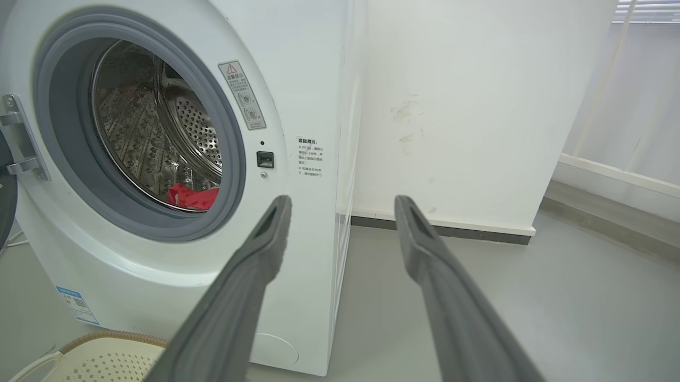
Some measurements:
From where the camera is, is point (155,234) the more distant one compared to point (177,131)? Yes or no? no
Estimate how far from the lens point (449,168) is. Around 91.1 centimeters.
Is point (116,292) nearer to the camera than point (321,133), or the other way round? It's point (321,133).
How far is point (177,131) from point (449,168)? Best guess: 88.2 centimeters.
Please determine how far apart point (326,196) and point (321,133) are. It's about 8.2 centimeters.
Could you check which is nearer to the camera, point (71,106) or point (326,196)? Closer: point (326,196)
